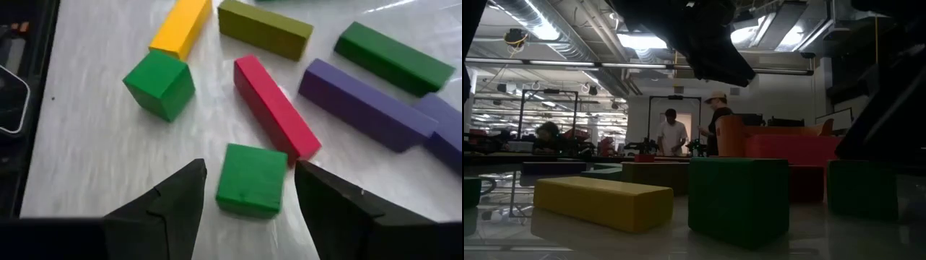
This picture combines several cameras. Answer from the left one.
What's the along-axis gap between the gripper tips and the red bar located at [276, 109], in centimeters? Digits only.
4.0
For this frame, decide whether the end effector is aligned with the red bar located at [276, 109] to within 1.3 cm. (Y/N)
N
